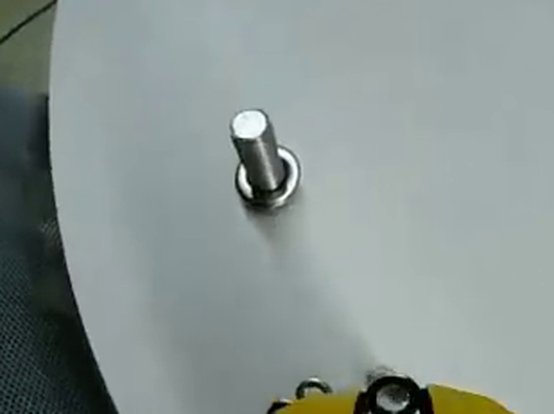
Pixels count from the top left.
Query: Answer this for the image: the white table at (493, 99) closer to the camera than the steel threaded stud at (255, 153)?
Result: no
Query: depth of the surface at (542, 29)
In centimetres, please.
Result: 25.6
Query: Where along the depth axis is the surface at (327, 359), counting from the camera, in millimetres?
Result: 186
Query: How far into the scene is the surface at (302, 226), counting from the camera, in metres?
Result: 0.214
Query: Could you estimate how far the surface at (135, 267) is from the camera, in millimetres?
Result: 219
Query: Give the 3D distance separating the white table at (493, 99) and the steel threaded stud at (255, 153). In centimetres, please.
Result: 18.0
